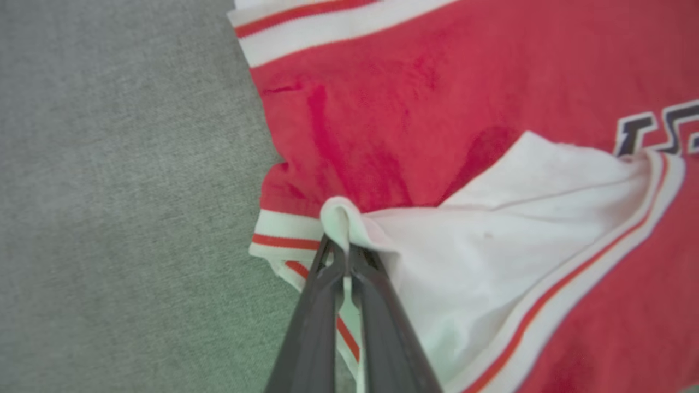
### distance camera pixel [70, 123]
0.11 m

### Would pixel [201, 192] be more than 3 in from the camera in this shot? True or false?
true

